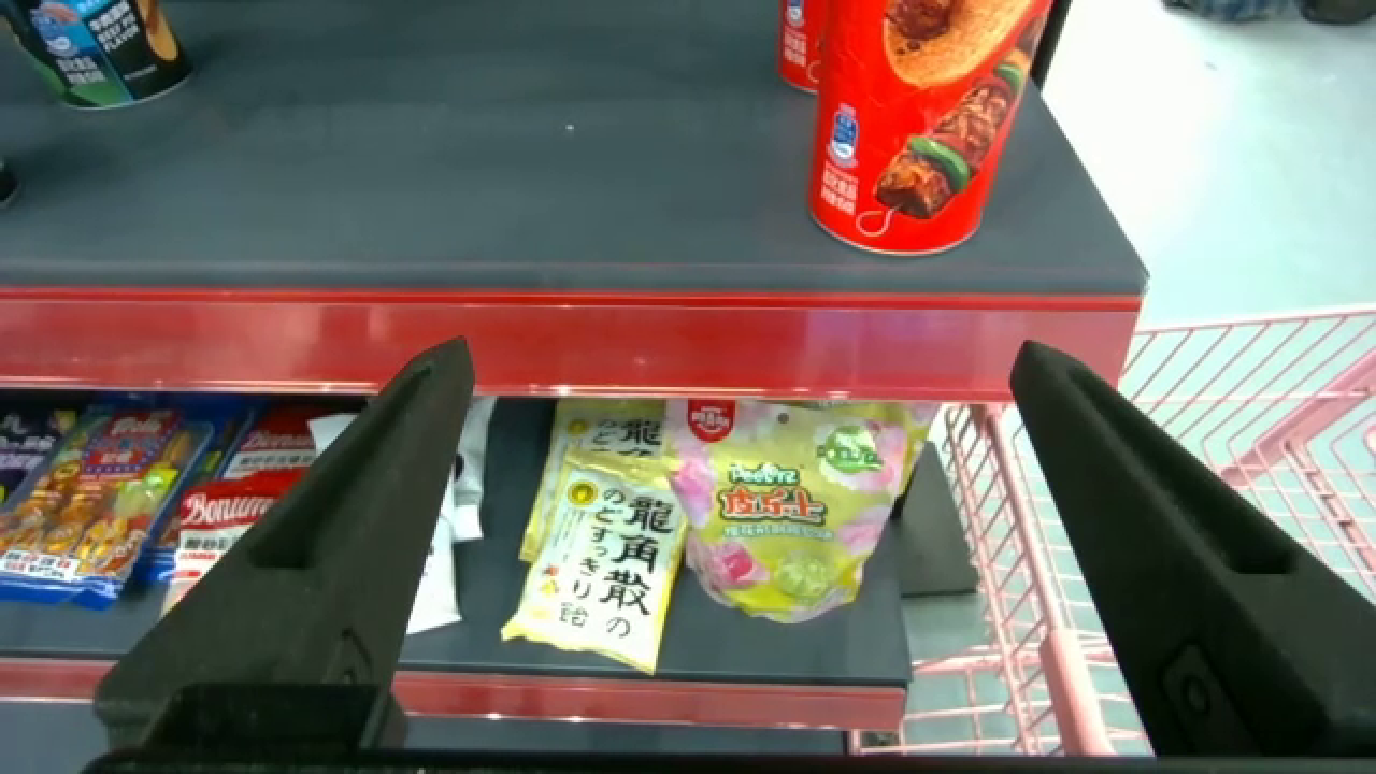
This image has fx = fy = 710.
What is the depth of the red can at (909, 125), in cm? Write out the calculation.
Actual size ≈ 6.1 cm
Opposite edges: (814, 124), (1010, 128)
Size in the image = √((1010 − 814)² + (128 − 124)²) = 196 px
Distance from the camera = focal length × actual size ÷ size in the image = 710 × 6.1 ÷ 196 = 22.1 cm
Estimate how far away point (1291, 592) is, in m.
0.074
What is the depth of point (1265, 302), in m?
1.770
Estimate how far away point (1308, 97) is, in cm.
234.2
